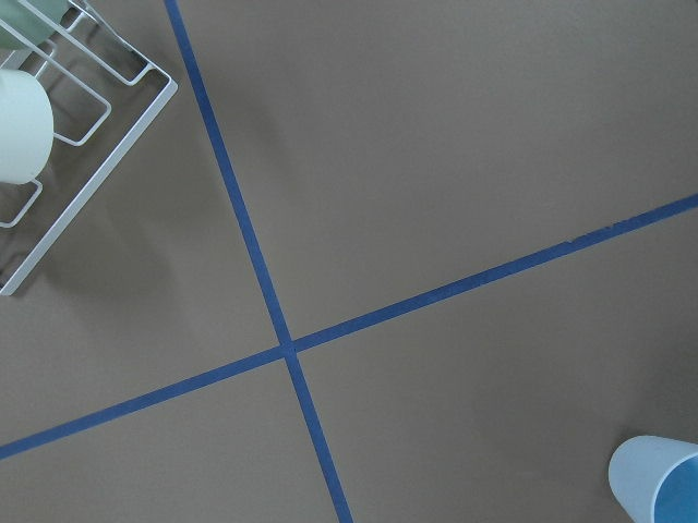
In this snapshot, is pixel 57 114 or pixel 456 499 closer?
pixel 456 499

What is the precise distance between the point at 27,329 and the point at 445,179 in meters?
0.364

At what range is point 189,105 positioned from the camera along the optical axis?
0.426m

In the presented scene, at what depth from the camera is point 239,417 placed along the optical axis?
1.309 ft

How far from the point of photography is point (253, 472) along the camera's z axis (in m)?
0.394

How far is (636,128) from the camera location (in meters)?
0.398

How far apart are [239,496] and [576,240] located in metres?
0.328

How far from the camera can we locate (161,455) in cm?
40.1

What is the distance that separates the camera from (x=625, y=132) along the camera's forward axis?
0.399 m

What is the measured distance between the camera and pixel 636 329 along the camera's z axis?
15.09 inches

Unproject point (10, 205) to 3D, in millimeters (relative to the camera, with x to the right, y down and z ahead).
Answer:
(-287, -50, 427)

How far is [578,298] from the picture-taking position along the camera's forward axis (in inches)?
15.30

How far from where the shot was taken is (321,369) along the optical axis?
39.7 cm

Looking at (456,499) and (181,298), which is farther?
(181,298)

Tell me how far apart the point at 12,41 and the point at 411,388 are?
378 millimetres

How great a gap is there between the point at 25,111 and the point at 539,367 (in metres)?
0.396

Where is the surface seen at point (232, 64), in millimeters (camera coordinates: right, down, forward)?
(-98, -168, 427)

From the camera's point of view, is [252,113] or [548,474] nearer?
[548,474]

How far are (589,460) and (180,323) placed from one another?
1.088 ft

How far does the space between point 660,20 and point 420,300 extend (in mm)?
298

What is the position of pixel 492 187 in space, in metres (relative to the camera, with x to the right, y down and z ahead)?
(0.113, -0.061, 0.402)
